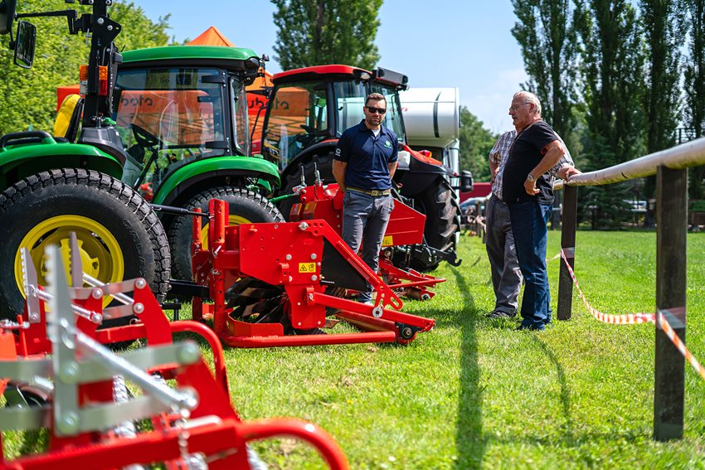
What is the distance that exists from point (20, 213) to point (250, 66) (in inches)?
123

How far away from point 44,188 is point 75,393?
297 cm

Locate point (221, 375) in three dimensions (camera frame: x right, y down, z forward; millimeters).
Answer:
(-530, 568, 2949)

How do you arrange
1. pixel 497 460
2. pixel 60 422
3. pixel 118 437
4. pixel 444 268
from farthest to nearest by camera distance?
1. pixel 444 268
2. pixel 497 460
3. pixel 118 437
4. pixel 60 422

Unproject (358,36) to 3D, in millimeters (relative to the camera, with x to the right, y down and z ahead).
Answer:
(220, -7011, 25891)

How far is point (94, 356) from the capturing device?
1.75 meters

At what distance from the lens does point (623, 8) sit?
30984mm

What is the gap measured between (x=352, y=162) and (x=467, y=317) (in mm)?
1684

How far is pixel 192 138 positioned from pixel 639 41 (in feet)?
95.0

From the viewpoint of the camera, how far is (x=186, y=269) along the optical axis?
6.34m

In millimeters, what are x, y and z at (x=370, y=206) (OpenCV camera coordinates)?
(143, -226, 5875)

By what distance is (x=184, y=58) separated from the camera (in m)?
6.82

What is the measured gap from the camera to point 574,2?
3219cm

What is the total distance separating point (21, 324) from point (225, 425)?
1.50m

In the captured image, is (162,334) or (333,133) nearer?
(162,334)

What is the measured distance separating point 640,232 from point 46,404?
1028 inches

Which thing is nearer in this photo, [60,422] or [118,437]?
[60,422]

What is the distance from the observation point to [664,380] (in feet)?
9.84

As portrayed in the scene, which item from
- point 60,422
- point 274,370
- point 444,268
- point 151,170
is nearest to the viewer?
point 60,422

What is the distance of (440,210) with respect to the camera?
9.23m

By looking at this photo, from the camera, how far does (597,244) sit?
17.5 metres

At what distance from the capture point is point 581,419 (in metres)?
3.40

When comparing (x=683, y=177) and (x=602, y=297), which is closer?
(x=683, y=177)
